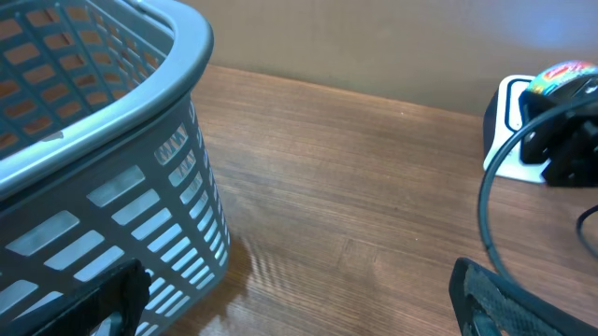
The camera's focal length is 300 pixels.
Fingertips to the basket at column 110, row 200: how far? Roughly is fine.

Around 12 centimeters, I'd say.

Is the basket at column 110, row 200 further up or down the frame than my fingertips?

The basket at column 110, row 200 is further up in the frame.

